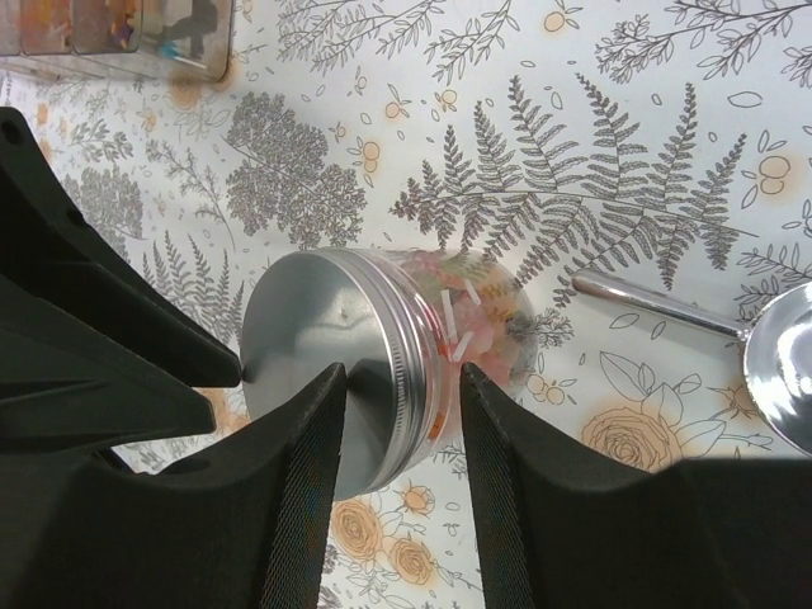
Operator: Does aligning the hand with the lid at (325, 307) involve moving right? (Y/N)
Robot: N
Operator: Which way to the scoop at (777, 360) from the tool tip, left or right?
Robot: right
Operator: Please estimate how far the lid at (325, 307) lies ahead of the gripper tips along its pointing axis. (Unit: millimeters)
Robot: approximately 21 millimeters
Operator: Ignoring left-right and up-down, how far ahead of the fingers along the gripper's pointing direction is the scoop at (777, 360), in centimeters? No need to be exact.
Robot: approximately 1 centimeter
